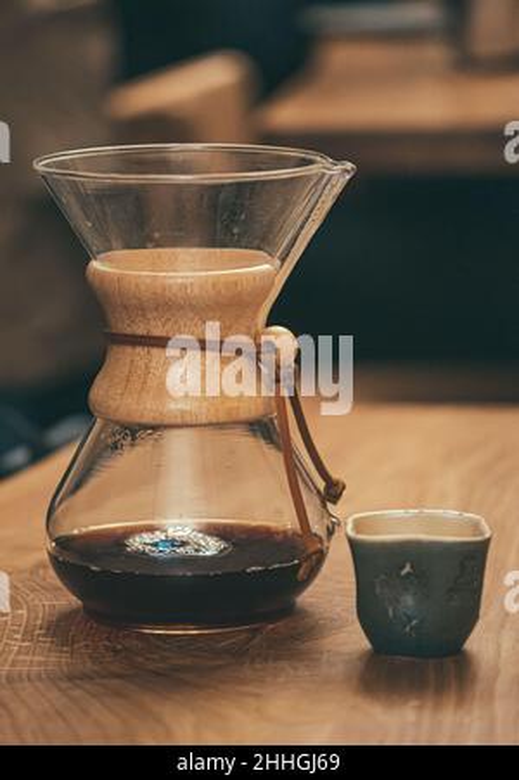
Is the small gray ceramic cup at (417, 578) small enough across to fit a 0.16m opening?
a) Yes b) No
a
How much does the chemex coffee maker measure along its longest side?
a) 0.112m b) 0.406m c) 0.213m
c
